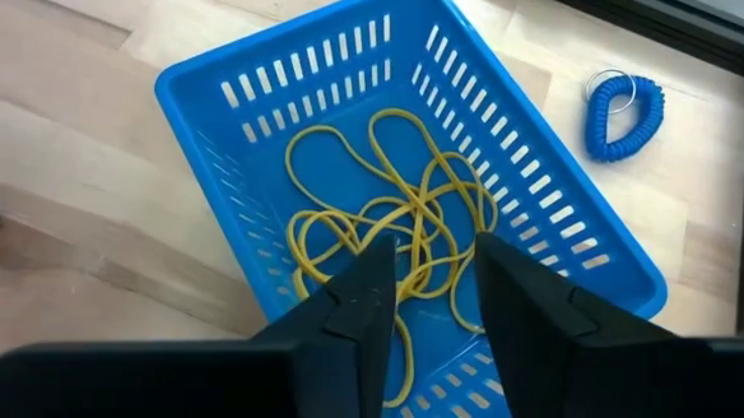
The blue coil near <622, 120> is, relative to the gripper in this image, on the right.
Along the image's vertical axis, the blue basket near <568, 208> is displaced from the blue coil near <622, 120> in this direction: down.
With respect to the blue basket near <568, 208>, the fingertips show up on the left side of the frame.
